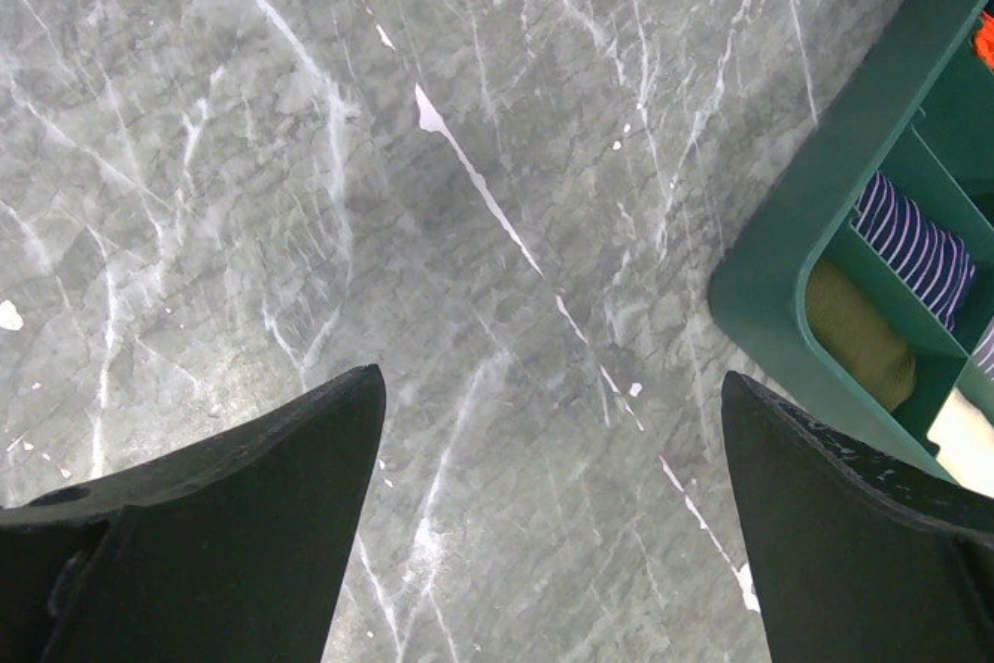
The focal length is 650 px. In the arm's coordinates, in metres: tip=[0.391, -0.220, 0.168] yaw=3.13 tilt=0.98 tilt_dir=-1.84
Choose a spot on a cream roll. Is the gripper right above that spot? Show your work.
Cream roll: at (976, 449)
Going straight down, the gripper lands at: (445, 360)
Offset right in the picture ≈ 0.268 m
Offset up in the picture ≈ -0.045 m
Picture right, in the arm's axes = (cos(yaw), sin(yaw)) = (cos(3.13), sin(3.13)) = (-1.000, 0.012)
Picture up, in the arm's axes = (-sin(yaw), cos(yaw)) = (-0.012, -1.000)
Move = offset right × picture right + offset up × picture up = 0.268 × (-1.000, 0.012) + (-0.045) × (-0.012, -1.000) = (-0.267, 0.048) m
Target = tip + move = (0.391, -0.220) + (-0.267, 0.048) = (0.124, -0.172) m
Distance to move = √((-0.267)² + 0.048²) = 0.271 m
Lined up (within 0.02 m)? 0.271 ≥ 0.02, so no
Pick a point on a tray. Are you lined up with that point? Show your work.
Tray: at (826, 140)
Going straight down, the gripper lands at: (445, 360)
Offset right in the picture ≈ 0.187 m
Offset up in the picture ≈ 0.114 m
Picture right, in the arm's axes = (cos(yaw), sin(yaw)) = (cos(3.13), sin(3.13)) = (-1.000, 0.012)
Picture up, in the arm's axes = (-sin(yaw), cos(yaw)) = (-0.012, -1.000)
Move = offset right × picture right + offset up × picture up = 0.187 × (-1.000, 0.012) + 0.114 × (-0.012, -1.000) = (-0.188, -0.112) m
Target = tip + move = (0.391, -0.220) + (-0.188, -0.112) = (0.203, -0.332) m
Distance to move = √((-0.188)² + (-0.112)²) = 0.219 m
Lined up (within 0.02 m)? 0.219 ≥ 0.02, so no
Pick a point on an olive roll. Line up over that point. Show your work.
Olive roll: at (856, 335)
Going straight down, the gripper lands at: (445, 360)
Offset right in the picture ≈ 0.190 m
Offset up in the picture ≈ 0.014 m
Picture right, in the arm's axes = (cos(yaw), sin(yaw)) = (cos(3.13), sin(3.13)) = (-1.000, 0.012)
Picture up, in the arm's axes = (-sin(yaw), cos(yaw)) = (-0.012, -1.000)
Move = offset right × picture right + offset up × picture up = 0.190 × (-1.000, 0.012) + 0.014 × (-0.012, -1.000) = (-0.190, -0.012) m
Target = tip + move = (0.391, -0.220) + (-0.190, -0.012) = (0.201, -0.232) m
Distance to move = √((-0.190)² + (-0.012)²) = 0.190 m
Lined up already (within 0.02 m)? 0.190 ≥ 0.02, so no
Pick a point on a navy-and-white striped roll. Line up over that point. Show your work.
Navy-and-white striped roll: at (914, 245)
Going straight down, the gripper lands at: (445, 360)
Offset right in the picture ≈ 0.220 m
Offset up in the picture ≈ 0.060 m
Picture right, in the arm's axes = (cos(yaw), sin(yaw)) = (cos(3.13), sin(3.13)) = (-1.000, 0.012)
Picture up, in the arm's axes = (-sin(yaw), cos(yaw)) = (-0.012, -1.000)
Move = offset right × picture right + offset up × picture up = 0.220 × (-1.000, 0.012) + 0.060 × (-0.012, -1.000) = (-0.221, -0.057) m
Target = tip + move = (0.391, -0.220) + (-0.221, -0.057) = (0.170, -0.277) m
Distance to move = √((-0.221)² + (-0.057)²) = 0.228 m
Lined up already (within 0.02 m)? 0.228 ≥ 0.02, so no
